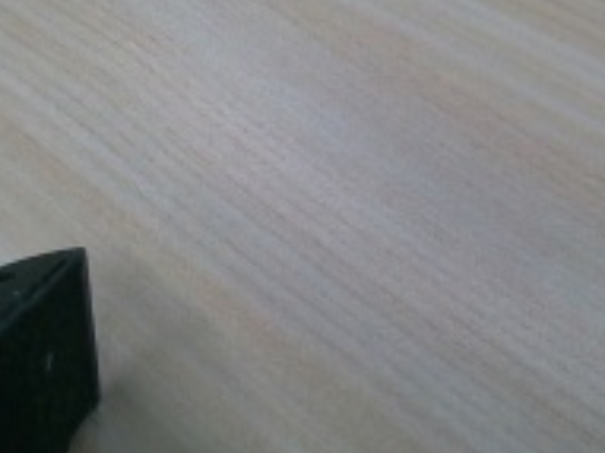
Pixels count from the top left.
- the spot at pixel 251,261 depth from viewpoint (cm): 10.8
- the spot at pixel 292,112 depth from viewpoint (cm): 12.0
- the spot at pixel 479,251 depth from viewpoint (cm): 10.5
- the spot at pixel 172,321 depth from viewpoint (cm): 10.4
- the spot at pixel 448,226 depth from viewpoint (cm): 10.8
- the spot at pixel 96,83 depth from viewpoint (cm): 12.6
